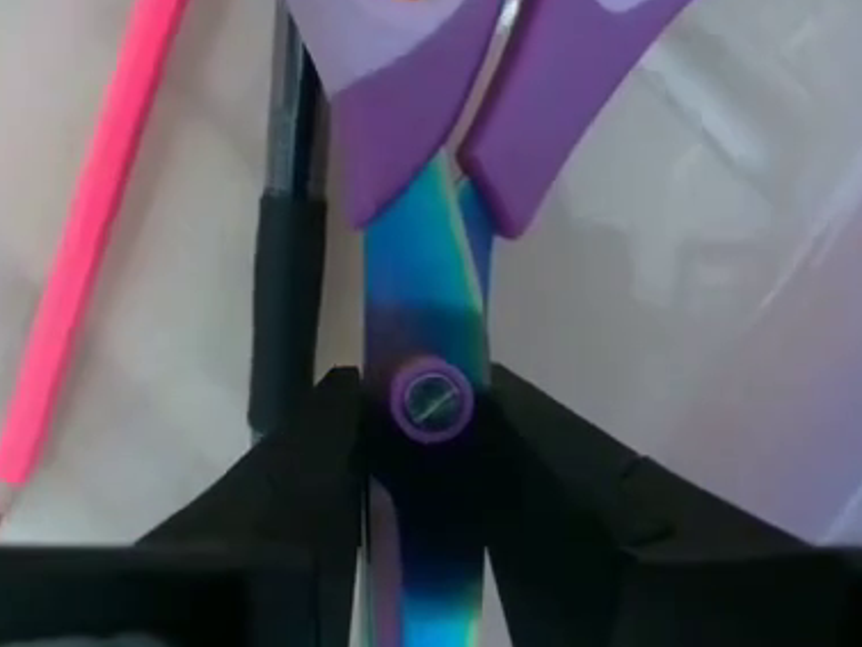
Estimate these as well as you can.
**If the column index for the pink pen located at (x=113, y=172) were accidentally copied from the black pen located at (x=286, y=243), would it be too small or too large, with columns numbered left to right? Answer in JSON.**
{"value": "too large"}

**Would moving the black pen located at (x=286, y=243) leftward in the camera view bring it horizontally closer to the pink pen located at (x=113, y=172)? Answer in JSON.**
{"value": "yes"}

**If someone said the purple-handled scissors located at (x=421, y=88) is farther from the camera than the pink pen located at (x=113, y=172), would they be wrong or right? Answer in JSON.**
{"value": "wrong"}

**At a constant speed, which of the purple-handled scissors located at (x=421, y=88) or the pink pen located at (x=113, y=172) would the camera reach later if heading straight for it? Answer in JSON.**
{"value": "the pink pen"}

